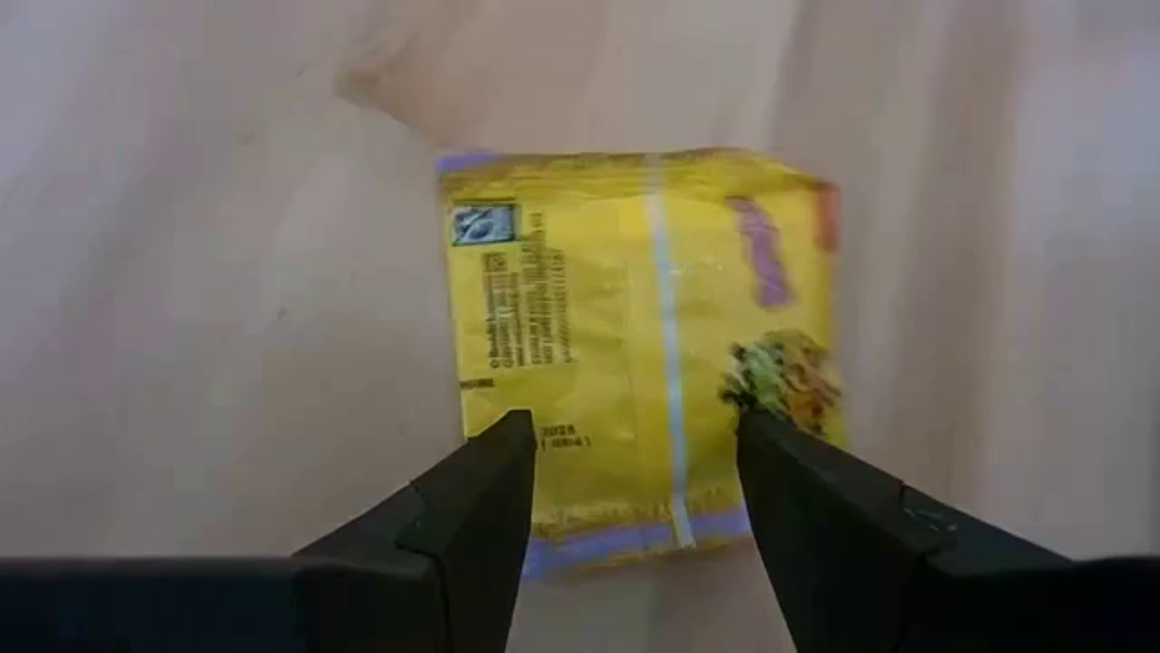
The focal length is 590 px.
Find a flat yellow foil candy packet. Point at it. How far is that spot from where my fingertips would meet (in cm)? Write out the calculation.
Where the fingertips would meet: at (639, 435), depth ≈ 11.0 cm
Flat yellow foil candy packet: at (644, 345), depth ≈ 11.1 cm
Ahead = object depth - fingertip depth = 11.1 - 11.0 = 0.1 cm
Right of the fingertips ≈ 0.1 cm
Down from the fingertips ≈ -1.7 cm
Straight-line distance = √(ahead² + right² + down²) = √(0.1² + 0.1² + (-1.7)²) = 1.7 cm
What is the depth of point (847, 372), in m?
0.140
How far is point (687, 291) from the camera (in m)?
0.113
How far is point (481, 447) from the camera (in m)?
0.088
